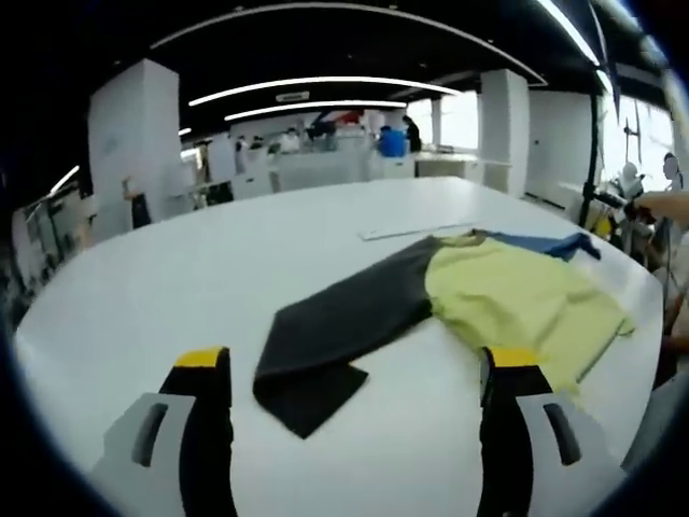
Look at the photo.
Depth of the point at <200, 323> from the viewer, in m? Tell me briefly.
Close to 0.25 m.
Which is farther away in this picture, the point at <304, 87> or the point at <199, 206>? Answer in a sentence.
The point at <304, 87> is further away.
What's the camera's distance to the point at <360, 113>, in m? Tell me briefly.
About 5.55 m.
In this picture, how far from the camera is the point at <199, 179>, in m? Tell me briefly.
Around 1.90 m.
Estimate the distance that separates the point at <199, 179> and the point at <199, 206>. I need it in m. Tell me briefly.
0.61 m
